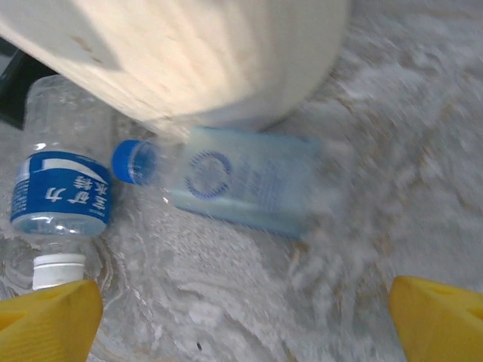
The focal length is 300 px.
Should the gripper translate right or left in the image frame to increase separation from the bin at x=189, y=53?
right

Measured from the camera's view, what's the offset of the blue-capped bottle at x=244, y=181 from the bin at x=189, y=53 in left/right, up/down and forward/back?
right: 1.1 in, then down: 2.5 in, then forward: 0.6 in

